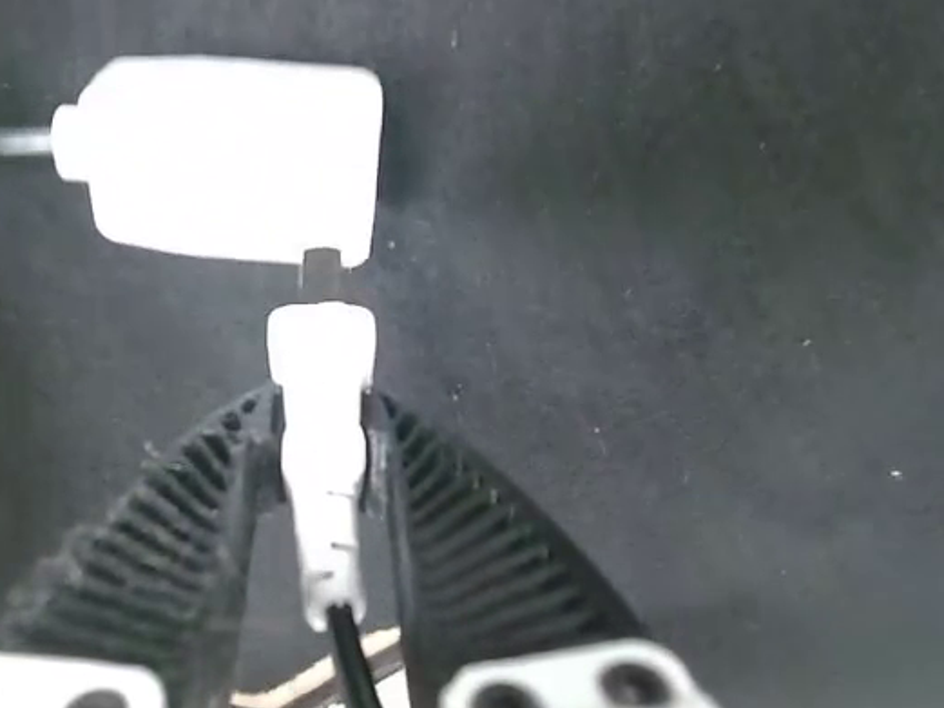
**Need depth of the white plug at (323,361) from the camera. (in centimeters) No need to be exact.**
12cm

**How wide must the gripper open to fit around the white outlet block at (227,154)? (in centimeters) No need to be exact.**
4cm

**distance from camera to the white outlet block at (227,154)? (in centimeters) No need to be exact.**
14cm

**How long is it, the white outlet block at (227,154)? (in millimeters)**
58mm

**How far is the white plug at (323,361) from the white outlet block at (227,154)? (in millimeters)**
41mm

